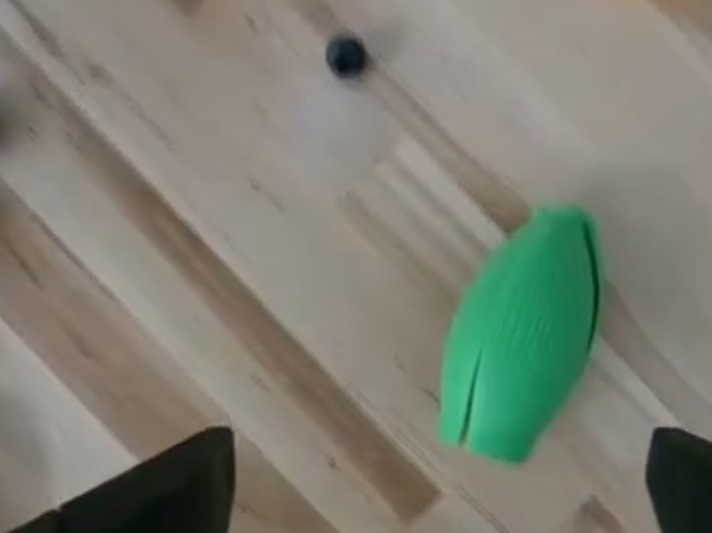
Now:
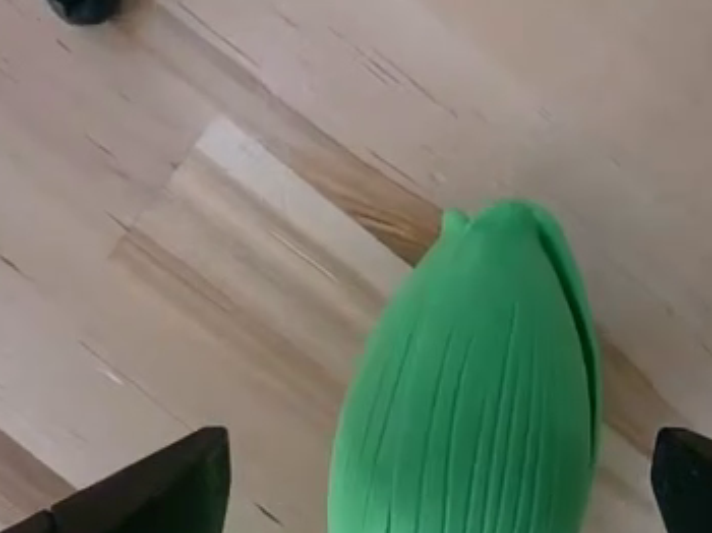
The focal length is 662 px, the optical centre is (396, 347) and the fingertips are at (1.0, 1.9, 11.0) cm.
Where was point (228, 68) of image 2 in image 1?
[417, 110]
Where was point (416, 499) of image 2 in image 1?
[496, 343]
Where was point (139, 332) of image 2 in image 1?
[345, 251]
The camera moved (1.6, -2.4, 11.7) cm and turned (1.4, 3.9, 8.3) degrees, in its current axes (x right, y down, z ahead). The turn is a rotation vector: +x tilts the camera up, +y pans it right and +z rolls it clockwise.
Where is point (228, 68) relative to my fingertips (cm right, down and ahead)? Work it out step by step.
Same point in image 1: (417, 110)
Lens distortion: small
With the camera's turn undone = (417, 110) rotated by (-1.4, -3.9, -8.3) degrees = (339, 130)
Shift in x = 339 − 228 = 111 px
Pixels from centre = 339 − 396 = -57 px
Depth = (focal length × move right − pixels from centre × move ahead) ÷ shift = (662 × 1.6 − (-57) × 11.7) ÷ 111 = (1059.2 − (-666.9)) ÷ 111 = 1726.1 ÷ 111 = 15.6 cm
Right of the camera = (x − centre x) × depth ÷ focal length = (228 − 396) × 15.6 ÷ 662 = -4.0 cm
Down from the camera = (y − centre y) × depth ÷ focal length = (68 − 347) × 15.6 ÷ 662 = -6.6 cm
Offset = (right, down, depth) − fingertips = (-4.0, -6.6, 15.6) − (1.0, 1.9, 11.0) = (-5.0, -8.5, 4.6) cm
Between the fingers? no
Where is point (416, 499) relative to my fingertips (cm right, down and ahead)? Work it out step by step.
Same point in image 1: (496, 343)
Lens distortion: small
With the camera's turn undone = (496, 343) rotated by (-1.4, -3.9, -8.3) degrees = (450, 348)
Shift in y = 348 − 499 = -151 px
Pixels from centre = 348 − 347 = 1 px
Depth = (focal length × move down − pixels from centre × move ahead) ÷ shift = (662 × (-2.4) − 1 × 11.7) ÷ (-151) = (-1588.8 − 11.7) ÷ (-151) = -1600.5 ÷ (-151) = 10.6 cm
Right of the camera = (x − centre x) × depth ÷ focal length = (416 − 396) × 10.6 ÷ 662 = 0.3 cm
Down from the camera = (y − centre y) × depth ÷ focal length = (499 − 347) × 10.6 ÷ 662 = 2.4 cm
Offset = (right, down, depth) − fingertips = (0.3, 2.4, 10.6) − (1.0, 1.9, 11.0) = (-0.7, 0.5, -0.4) cm
Between the fingers? yes
